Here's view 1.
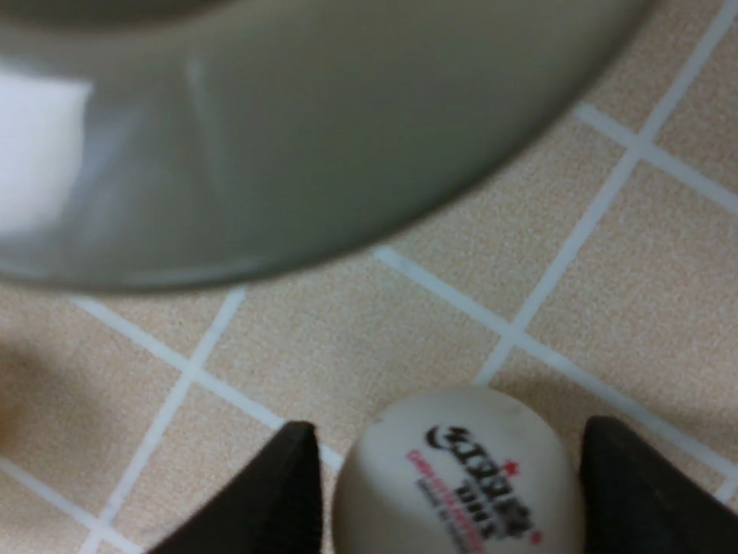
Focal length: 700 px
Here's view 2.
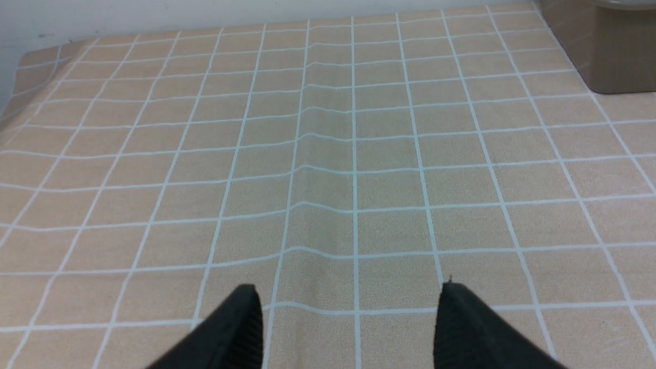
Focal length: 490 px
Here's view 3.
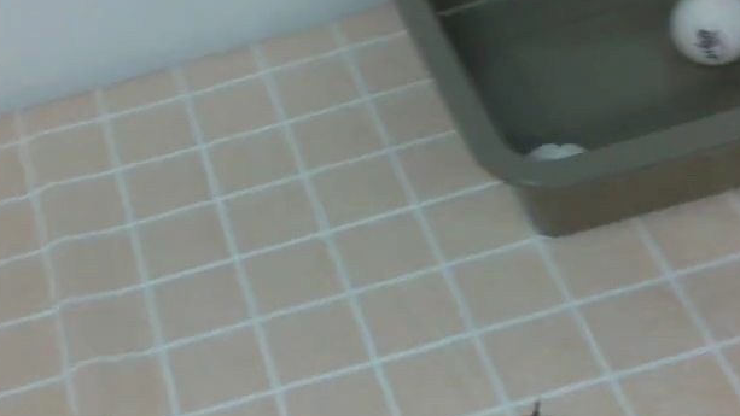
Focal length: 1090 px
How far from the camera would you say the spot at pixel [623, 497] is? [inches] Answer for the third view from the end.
3.6 inches

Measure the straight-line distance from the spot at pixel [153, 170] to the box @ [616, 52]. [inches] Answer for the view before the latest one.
14.0 inches

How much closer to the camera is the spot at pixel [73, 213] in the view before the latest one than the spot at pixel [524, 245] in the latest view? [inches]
6.9 inches

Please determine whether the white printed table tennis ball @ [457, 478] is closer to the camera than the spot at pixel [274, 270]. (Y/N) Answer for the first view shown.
Y

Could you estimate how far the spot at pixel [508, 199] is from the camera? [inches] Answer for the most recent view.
21.6 inches

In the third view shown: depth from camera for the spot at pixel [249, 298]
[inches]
20.7 inches

